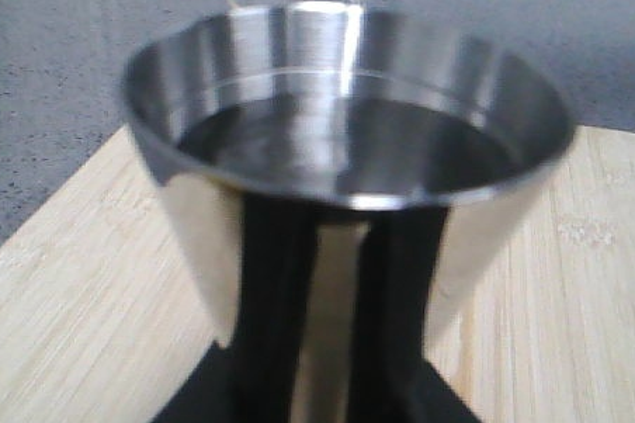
the jigger offset from fingertips (metres): 0.00 to the right; 0.04 up; 0.01 back
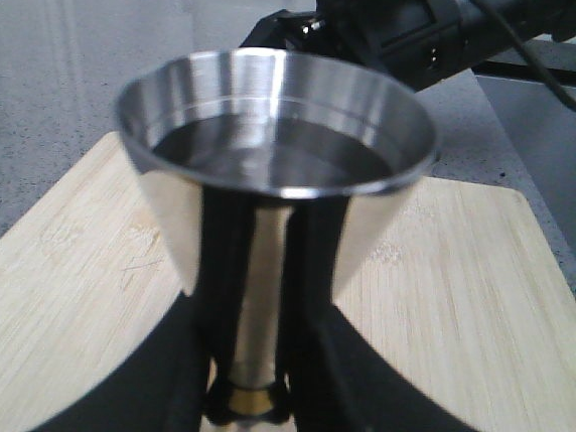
the jigger offset from fingertips (metres): 0.00 to the right; 0.04 up; 0.01 back
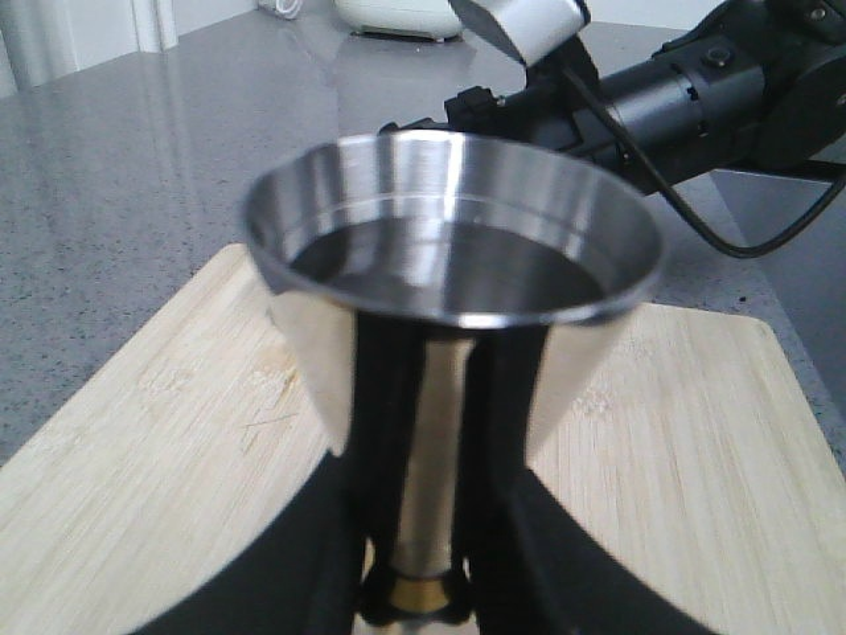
the jigger offset from fingertips (metres): 0.00 to the right; 0.04 up; 0.01 back
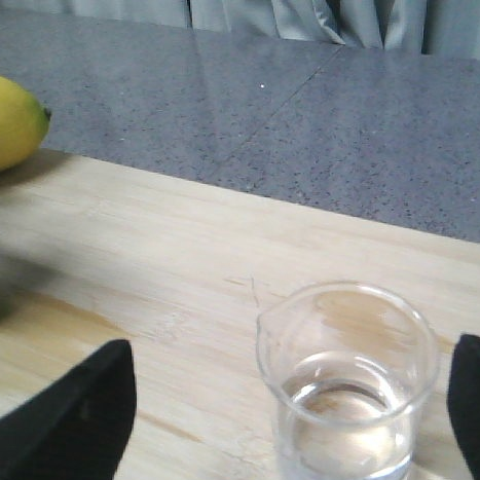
the lemon offset from fingertips (metres): 0.17 to the left; 0.03 up; 0.21 forward
